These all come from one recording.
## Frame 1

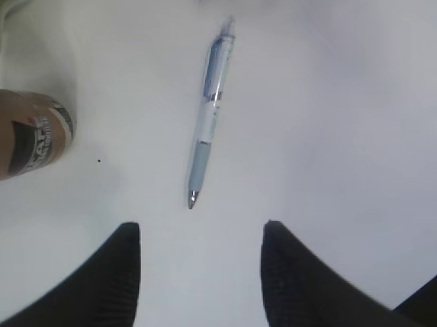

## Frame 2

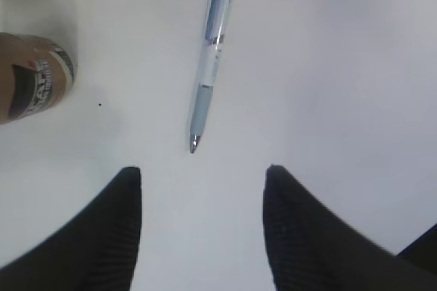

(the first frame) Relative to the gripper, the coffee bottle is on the left.
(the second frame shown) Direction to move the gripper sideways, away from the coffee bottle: right.
